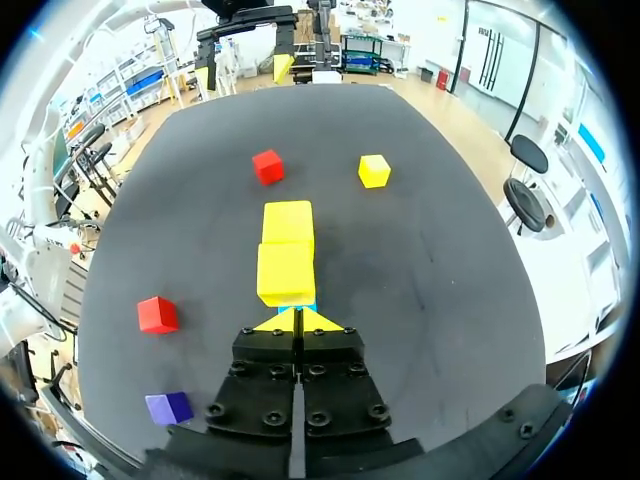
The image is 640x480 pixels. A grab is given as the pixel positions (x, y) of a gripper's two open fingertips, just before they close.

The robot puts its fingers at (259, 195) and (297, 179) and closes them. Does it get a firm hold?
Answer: No

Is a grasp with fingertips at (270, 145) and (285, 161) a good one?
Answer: No

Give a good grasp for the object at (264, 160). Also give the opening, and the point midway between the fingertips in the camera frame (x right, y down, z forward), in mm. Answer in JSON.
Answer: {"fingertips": [[250, 179], [286, 165]], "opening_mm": 53, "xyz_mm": [-50, -82, 274]}

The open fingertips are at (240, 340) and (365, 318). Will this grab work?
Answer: No

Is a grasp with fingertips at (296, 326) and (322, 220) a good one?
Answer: Yes

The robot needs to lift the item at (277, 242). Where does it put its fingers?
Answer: [[252, 269], [329, 265]]

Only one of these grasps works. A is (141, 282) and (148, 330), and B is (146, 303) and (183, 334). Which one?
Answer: B

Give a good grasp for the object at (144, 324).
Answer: [[158, 293], [170, 346]]

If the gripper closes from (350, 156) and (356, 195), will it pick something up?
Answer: No

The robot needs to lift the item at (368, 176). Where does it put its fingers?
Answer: [[353, 176], [390, 175]]

